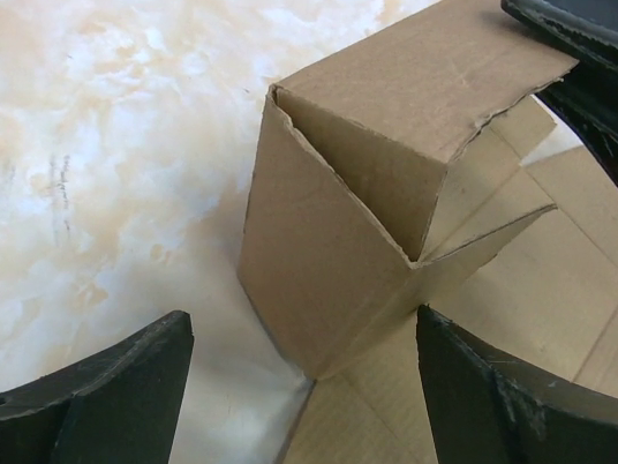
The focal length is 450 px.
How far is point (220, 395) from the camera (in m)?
0.163
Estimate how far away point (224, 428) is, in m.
0.159
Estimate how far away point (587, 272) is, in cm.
24.5
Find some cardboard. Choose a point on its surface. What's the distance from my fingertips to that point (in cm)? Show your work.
Where the fingertips would meet: at (301, 321), depth ≈ 14.9 cm
Cardboard: at (389, 140), depth ≈ 9.1 cm
Ahead = object depth − fingertip depth = 9.1 − 14.9 = -5.8 cm
Right of the fingertips ≈ 1.7 cm
Down from the fingertips ≈ -4.4 cm
Straight-line distance = √(ahead² + right² + down²) = √((-5.8)² + 1.7² + (-4.4)²) = 7.5 cm
